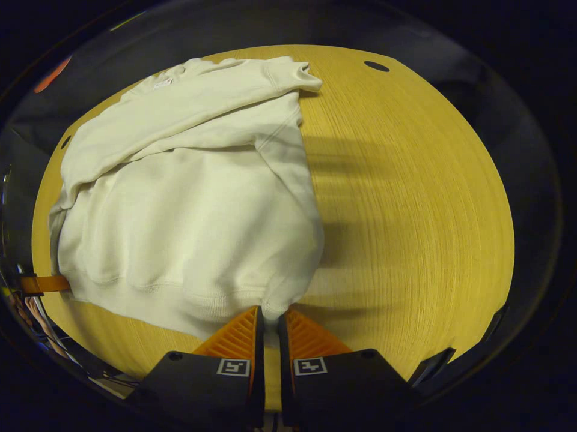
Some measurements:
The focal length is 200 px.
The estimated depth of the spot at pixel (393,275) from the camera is 0.15 metres.
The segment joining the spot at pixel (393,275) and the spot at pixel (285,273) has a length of 0.10 metres.
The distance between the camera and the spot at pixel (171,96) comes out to 0.21 metres.
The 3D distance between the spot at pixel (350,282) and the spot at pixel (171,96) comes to 0.37 metres.
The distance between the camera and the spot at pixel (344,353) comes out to 0.07 metres.
